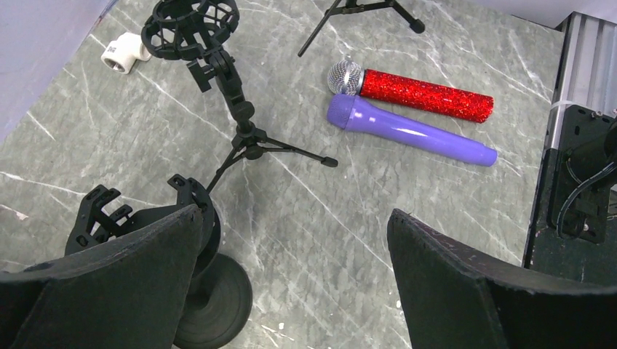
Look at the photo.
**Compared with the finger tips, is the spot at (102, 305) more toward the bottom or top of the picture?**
Bottom.

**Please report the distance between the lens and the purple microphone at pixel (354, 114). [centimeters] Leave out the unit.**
41.1

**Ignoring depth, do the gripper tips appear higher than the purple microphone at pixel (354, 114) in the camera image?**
No.

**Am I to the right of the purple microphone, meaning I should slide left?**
No.

